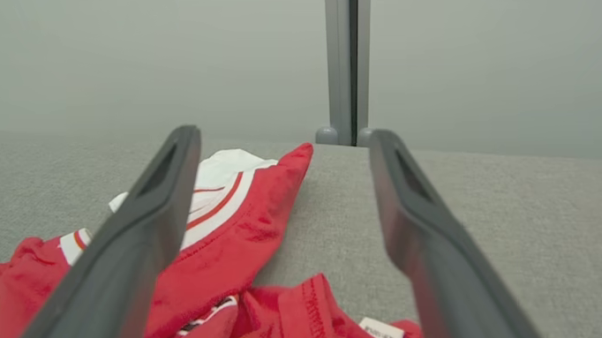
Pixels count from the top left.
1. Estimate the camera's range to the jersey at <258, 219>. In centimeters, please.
Roughly 27.1 centimeters from the viewpoint.
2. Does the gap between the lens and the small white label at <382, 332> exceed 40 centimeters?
no
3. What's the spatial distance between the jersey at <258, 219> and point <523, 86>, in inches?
Estimated: 19.9 inches.
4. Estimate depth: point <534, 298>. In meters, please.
It's about 0.253 meters away.
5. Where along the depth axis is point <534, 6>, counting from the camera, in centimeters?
Close to 55.0 centimeters.
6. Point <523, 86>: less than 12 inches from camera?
no
